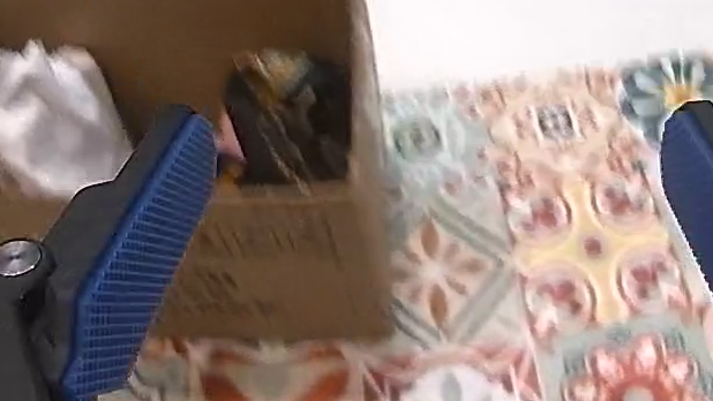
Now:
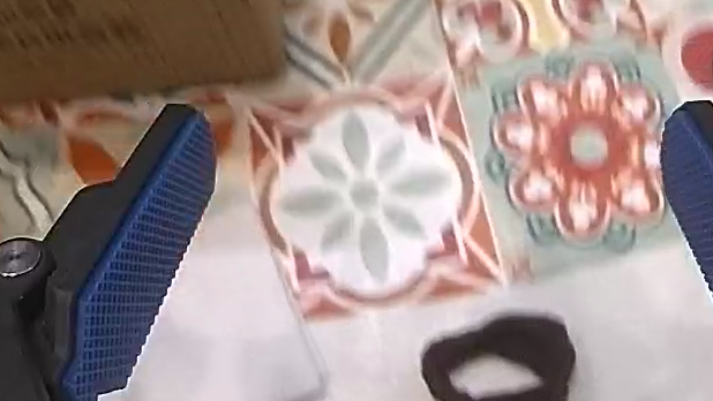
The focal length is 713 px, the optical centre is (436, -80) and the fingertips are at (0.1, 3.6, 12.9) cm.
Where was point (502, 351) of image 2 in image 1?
out of view
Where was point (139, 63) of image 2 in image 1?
[269, 323]
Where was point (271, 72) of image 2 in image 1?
[381, 332]
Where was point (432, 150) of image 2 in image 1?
out of view
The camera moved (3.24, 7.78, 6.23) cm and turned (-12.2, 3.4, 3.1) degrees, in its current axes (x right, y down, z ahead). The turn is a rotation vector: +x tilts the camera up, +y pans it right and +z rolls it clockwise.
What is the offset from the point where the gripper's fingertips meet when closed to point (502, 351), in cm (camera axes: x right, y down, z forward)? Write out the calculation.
In image 1: out of view, so can't triangulate
Depth ~ 21.2 cm
Right of the camera ~ 2.3 cm
Down from the camera ~ 14.9 cm
Offset = (right, down, depth) - fingertips = (2.3, 14.9, 21.2) - (0.1, 3.6, 12.9) = (2.2, 11.3, 8.3) cm
Would the fingertips close on that exact spot? no
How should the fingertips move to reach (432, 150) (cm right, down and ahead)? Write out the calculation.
In image 1: out of view, so can't triangulate
Depth ~ 27.3 cm
Right of the camera ~ -0.2 cm
Down from the camera ~ 9.2 cm
Offset = (right, down, depth) - fingertips = (-0.2, 9.2, 27.3) - (0.1, 3.6, 12.9) = (-0.3, 5.6, 14.4) cm
Would the fingertips close on that exact spot? no
